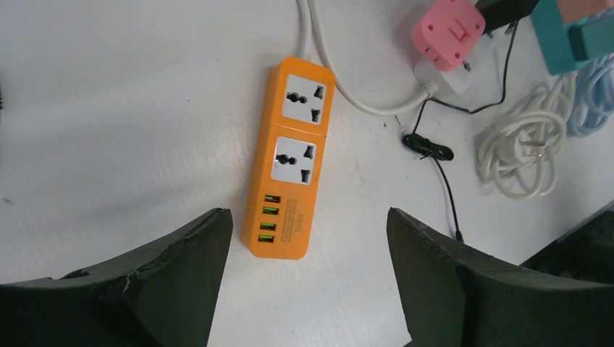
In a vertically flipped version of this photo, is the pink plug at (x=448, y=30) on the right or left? right
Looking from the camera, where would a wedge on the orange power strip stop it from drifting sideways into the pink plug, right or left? right
